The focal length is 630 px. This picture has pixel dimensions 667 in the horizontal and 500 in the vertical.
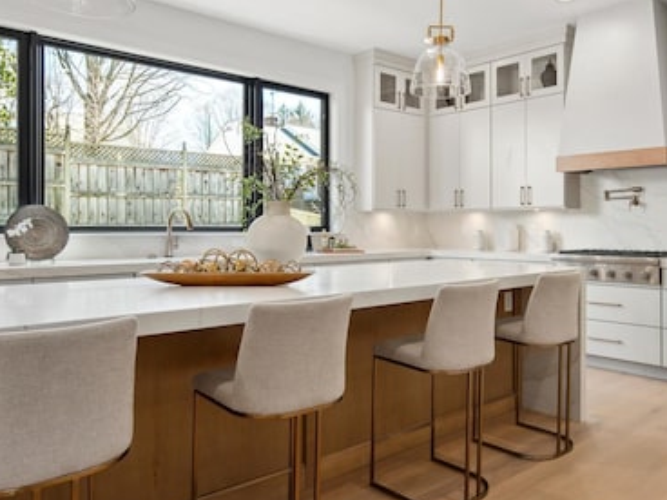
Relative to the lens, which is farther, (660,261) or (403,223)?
(403,223)

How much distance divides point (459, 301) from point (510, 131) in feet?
11.6

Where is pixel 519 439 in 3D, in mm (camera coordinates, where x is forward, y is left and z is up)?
(3060, -937, -954)

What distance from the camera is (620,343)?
4.37 meters

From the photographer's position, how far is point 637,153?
4351 millimetres

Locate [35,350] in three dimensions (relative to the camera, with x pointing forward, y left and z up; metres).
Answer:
(1.31, 0.58, -0.20)

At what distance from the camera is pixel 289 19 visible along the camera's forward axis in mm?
5017

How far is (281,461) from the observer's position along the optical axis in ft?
7.87

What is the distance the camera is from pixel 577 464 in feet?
8.88

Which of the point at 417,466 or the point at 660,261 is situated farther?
the point at 660,261

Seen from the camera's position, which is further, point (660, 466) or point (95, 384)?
point (660, 466)

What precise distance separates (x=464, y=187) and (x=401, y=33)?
4.89 feet

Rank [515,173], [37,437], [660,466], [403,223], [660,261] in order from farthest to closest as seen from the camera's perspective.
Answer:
1. [403,223]
2. [515,173]
3. [660,261]
4. [660,466]
5. [37,437]

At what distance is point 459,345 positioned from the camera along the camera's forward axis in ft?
7.63

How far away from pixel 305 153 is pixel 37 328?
4468mm

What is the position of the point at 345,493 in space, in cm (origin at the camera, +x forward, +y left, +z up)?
(249, -5, -97)

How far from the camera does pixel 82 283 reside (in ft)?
8.23

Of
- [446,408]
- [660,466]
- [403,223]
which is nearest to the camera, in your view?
[660,466]

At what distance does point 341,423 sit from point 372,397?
0.17 m

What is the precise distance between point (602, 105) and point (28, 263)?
13.2 ft

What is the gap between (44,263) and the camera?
3.89 meters

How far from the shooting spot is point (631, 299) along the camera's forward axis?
14.1ft

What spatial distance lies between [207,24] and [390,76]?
1750 mm
